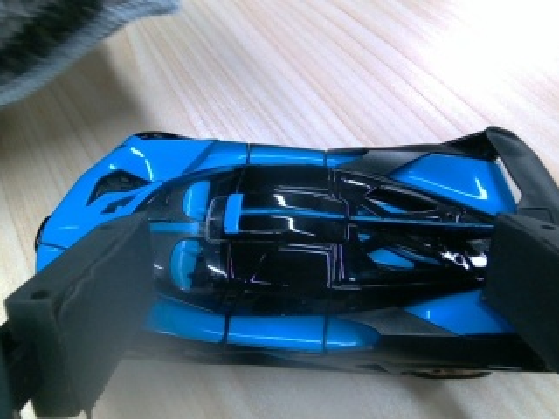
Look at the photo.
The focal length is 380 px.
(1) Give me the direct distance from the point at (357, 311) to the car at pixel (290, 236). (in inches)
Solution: 1.0 inches
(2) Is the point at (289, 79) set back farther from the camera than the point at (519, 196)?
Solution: yep
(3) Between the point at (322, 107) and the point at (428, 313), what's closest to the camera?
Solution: the point at (428, 313)
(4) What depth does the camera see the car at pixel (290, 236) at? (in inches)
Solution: 3.7 inches
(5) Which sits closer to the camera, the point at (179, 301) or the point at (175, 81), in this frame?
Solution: the point at (179, 301)
